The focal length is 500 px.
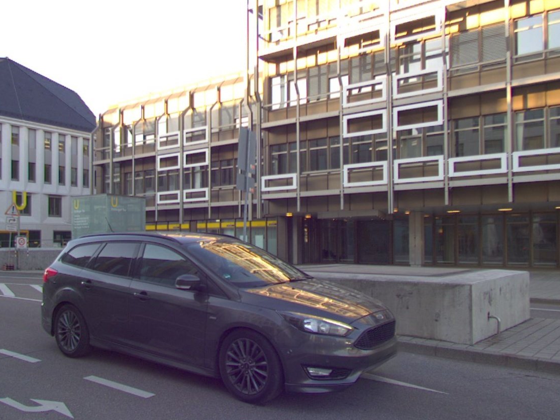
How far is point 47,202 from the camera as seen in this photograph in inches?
1872

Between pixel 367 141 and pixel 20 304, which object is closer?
pixel 20 304

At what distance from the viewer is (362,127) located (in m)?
27.4

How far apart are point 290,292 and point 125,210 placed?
24.4 m

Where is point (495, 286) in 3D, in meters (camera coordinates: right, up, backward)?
(2.77, -0.99, -7.01)

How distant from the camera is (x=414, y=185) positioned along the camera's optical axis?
979 inches

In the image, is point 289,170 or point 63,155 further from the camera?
point 63,155

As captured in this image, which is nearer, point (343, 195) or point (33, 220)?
point (343, 195)

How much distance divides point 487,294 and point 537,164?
19089 millimetres

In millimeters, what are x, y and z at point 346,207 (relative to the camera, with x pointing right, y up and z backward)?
(3450, 119, -27530)

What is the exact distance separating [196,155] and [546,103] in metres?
21.3

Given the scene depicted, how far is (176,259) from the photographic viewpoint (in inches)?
194

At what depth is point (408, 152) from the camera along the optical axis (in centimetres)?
2772

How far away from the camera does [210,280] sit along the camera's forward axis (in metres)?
4.70

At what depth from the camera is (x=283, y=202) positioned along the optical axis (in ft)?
96.8

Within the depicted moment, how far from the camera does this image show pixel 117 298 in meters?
5.13

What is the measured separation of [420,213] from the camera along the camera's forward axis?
28694mm

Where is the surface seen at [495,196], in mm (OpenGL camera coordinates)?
(9479, 556, -24165)

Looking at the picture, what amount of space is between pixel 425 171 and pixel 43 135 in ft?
124

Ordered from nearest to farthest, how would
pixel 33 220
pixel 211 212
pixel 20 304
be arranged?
pixel 20 304 < pixel 211 212 < pixel 33 220

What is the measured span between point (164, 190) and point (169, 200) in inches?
295

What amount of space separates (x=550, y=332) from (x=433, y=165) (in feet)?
61.8

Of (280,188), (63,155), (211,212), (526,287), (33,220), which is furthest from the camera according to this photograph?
(63,155)
